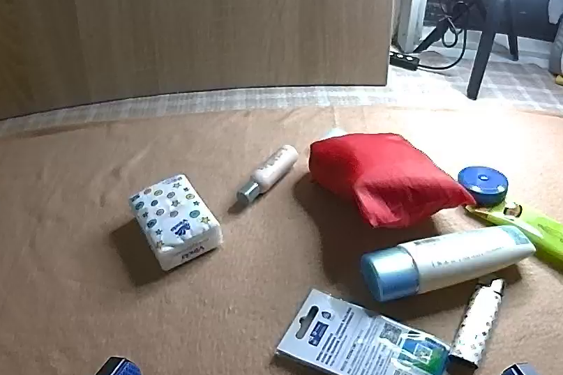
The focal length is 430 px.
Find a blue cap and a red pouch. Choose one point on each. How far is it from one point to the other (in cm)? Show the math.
Blue cap: at (390, 274), depth ≈ 29.8 cm
Red pouch: at (382, 173), depth ≈ 33.2 cm
Gap across the image ≈ 7.6 cm
Depth gap = 33.2 - 29.8 = 3.4 cm
Total distance = sqrt(gap across the image^2 + depth gap^2) = sqrt(7.6^2 + 3.4^2) = 8.3 cm
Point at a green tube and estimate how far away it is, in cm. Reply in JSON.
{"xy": [553, 240], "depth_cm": 34.5}
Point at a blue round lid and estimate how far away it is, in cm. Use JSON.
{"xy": [483, 183], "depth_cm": 37.9}
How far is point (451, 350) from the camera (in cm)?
28.4
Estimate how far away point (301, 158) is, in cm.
41.8
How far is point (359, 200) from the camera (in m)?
0.316
